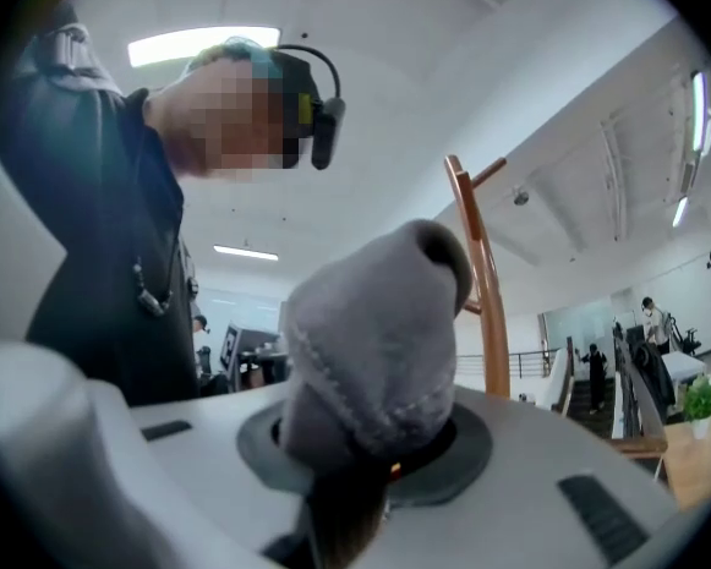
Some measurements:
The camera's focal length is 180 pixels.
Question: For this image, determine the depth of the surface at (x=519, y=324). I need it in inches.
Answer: 202.1 inches.

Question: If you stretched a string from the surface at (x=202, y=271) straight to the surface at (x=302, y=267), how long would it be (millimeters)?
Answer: 2784 millimeters.

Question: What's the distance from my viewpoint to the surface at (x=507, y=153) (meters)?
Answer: 0.593 meters.

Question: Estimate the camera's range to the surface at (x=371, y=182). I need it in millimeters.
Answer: 2686 millimeters.

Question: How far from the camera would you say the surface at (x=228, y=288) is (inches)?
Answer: 168.1 inches.

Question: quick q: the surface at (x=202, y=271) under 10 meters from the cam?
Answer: Yes.

